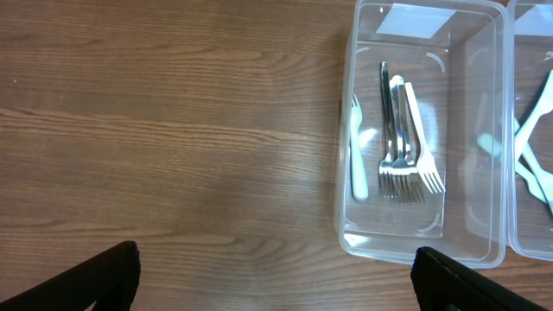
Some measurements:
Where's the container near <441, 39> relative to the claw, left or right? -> right
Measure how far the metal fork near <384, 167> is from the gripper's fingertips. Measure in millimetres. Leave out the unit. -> 352
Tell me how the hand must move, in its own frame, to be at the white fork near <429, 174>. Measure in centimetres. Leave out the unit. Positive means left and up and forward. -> -22, -13, 28
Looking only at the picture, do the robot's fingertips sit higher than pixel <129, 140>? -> No
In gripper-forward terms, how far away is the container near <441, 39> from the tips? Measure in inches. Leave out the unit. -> 15
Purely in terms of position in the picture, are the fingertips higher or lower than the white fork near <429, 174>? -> Lower
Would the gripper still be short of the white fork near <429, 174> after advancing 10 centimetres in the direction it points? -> Yes
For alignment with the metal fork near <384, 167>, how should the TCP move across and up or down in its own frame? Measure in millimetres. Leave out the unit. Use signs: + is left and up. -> -156, -122
